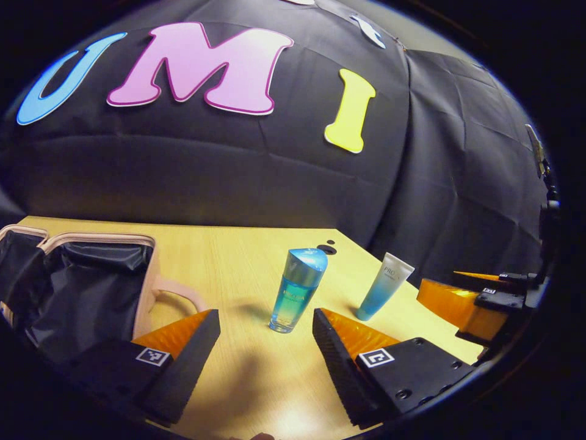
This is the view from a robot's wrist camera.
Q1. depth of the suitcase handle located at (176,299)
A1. 9.0 in

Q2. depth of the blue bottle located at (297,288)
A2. 7.3 in

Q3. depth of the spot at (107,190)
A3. 11.5 in

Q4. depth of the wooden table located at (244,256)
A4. 15.5 in

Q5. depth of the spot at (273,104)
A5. 14.3 in

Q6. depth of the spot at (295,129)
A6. 16.4 in

